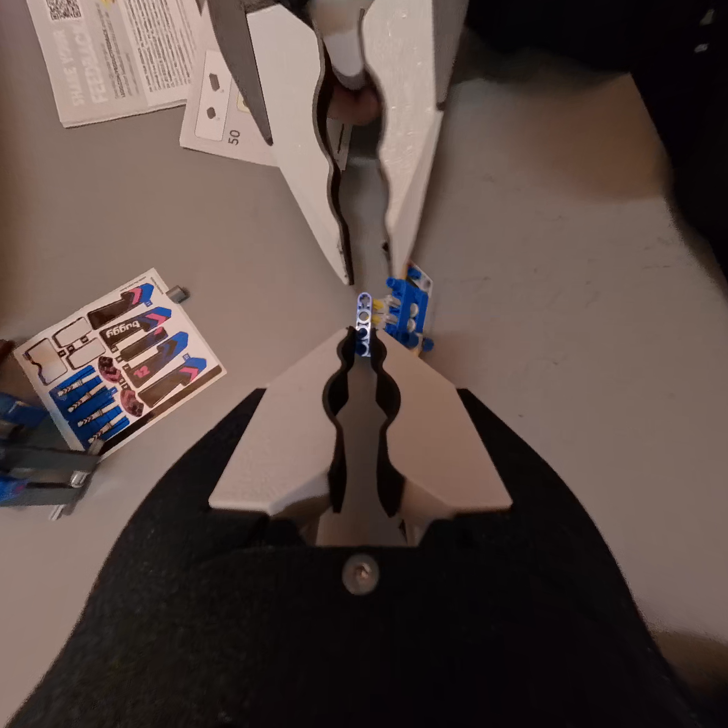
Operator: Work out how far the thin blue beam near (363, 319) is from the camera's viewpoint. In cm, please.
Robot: It's about 15.1 centimeters away.
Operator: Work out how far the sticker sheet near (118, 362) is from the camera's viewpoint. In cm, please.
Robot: The depth is 16.8 centimeters.
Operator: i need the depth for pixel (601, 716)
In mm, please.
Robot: I'd say 37 millimeters.
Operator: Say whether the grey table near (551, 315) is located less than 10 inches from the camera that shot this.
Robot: Yep.
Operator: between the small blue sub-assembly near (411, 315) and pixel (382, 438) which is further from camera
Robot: The small blue sub-assembly near (411, 315) lies farther out.
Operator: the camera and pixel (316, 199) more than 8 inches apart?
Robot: Nope.
